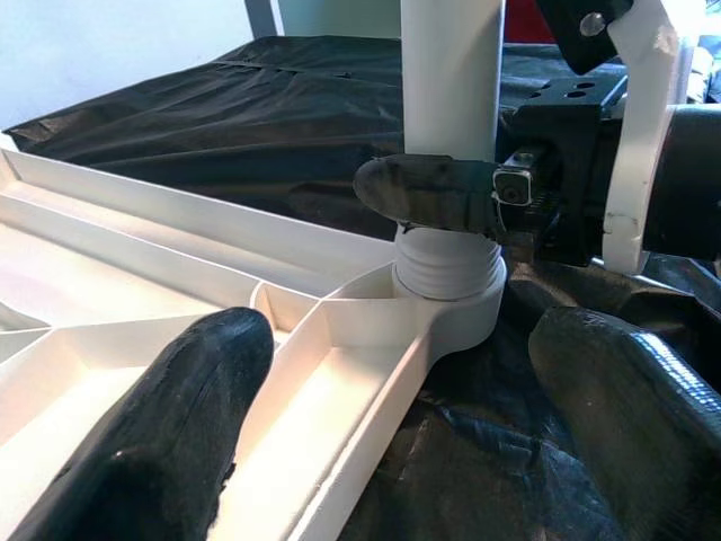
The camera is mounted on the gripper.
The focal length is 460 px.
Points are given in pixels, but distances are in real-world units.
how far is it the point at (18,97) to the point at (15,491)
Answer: About 53.9 cm.
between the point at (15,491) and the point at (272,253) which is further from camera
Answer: The point at (272,253).
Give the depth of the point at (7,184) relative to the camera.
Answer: About 38.3 cm.
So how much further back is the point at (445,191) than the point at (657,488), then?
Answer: About 8.3 cm.
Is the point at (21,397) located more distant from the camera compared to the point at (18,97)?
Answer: No.
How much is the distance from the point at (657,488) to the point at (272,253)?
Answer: About 22.8 cm.
